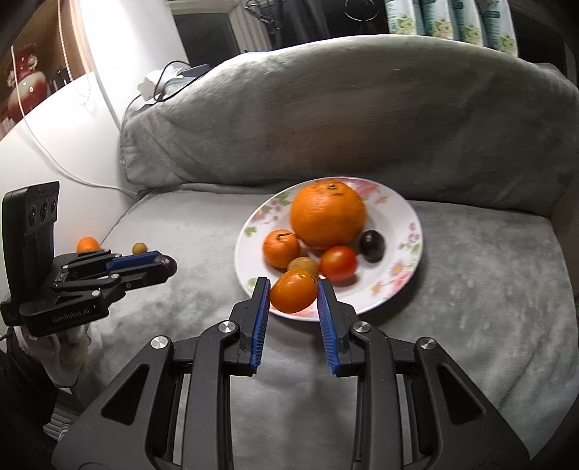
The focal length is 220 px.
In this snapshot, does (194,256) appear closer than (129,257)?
No

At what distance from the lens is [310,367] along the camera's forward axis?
0.15 metres

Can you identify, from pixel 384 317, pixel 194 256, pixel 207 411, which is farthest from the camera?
pixel 194 256

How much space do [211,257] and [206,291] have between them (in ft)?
0.17

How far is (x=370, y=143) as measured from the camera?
0.725 feet

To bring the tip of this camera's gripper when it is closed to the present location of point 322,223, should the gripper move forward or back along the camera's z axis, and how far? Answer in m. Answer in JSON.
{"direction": "forward", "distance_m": 0.060}

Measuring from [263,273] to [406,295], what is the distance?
0.13 metres

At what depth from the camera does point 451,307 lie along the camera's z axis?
0.470 ft

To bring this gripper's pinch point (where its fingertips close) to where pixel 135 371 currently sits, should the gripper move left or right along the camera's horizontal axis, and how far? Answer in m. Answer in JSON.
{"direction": "left", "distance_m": 0.052}

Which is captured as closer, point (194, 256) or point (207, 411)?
point (207, 411)

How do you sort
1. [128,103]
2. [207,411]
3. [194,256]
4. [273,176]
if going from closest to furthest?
[207,411] < [194,256] < [273,176] < [128,103]

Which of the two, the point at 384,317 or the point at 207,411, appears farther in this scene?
the point at 384,317

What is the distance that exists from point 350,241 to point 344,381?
129 mm

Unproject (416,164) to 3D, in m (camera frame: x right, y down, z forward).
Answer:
(0.142, -0.073, 0.217)

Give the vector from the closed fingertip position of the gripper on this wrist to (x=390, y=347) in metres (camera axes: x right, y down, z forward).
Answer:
(0.034, 0.006, -0.064)

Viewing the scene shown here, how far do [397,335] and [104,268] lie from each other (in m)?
0.27

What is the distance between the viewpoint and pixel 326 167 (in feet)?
0.86

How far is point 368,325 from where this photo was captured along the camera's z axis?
78 mm

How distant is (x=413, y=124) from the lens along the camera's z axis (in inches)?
7.30

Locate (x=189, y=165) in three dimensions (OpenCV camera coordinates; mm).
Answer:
(-185, -115, 366)

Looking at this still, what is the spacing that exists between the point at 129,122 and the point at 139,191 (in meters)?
0.18

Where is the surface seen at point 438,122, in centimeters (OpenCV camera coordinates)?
(15.0, -10.7, 17.1)

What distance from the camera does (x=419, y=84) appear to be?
0.15 metres

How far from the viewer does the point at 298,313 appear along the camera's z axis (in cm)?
15.6

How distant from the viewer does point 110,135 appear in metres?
0.38

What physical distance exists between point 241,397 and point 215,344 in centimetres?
11.6

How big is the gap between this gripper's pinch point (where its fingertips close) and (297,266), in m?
0.06
